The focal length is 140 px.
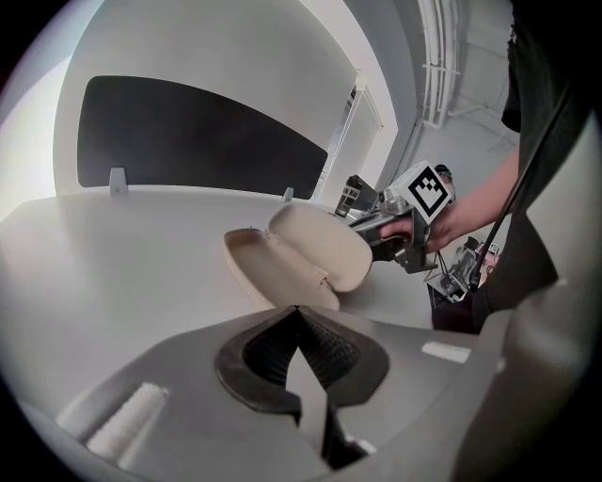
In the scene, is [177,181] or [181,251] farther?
[177,181]

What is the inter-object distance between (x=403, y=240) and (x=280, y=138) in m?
0.445

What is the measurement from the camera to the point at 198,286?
12.3cm

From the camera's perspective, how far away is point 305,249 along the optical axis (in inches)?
8.62

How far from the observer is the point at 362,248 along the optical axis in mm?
181

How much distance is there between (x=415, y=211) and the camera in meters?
0.152

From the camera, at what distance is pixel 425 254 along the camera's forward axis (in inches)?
6.91

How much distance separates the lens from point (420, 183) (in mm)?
152

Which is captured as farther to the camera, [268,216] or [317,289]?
[268,216]

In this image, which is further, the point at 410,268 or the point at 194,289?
the point at 410,268

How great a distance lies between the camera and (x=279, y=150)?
0.423 meters

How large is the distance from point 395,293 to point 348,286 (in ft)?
0.545

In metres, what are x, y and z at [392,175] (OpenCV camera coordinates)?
(1.664, -1.124, 2.148)

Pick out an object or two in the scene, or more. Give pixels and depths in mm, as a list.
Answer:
- case (296, 255): 198 mm

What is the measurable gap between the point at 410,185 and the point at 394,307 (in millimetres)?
200

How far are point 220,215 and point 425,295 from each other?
544mm

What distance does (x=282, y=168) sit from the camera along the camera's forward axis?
47.7 cm

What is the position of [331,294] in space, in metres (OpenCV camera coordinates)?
(0.039, 0.067, 0.162)
